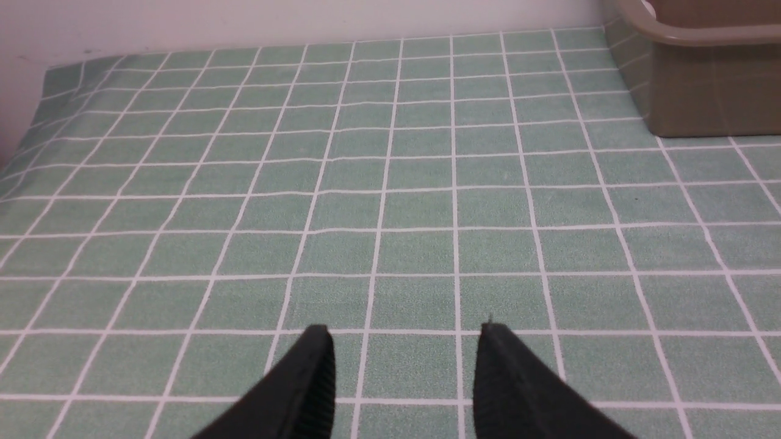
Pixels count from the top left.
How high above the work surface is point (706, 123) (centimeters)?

1.6 cm

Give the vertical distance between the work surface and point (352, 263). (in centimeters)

0.0 cm

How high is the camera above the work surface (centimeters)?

23.8 cm

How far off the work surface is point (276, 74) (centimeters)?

0.0 cm

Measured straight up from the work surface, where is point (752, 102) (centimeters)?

3.5 cm

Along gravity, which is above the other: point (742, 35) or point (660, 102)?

point (742, 35)

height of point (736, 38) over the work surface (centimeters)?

9.0 cm

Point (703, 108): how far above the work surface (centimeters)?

3.1 cm

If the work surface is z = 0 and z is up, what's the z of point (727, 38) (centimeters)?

9.0 cm

